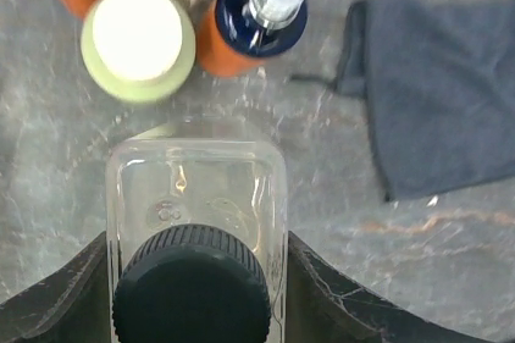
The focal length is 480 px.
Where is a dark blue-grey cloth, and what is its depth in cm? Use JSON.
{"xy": [477, 90], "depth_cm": 43.1}
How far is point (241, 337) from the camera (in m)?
0.103
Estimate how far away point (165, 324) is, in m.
0.103
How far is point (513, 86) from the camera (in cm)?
43.3
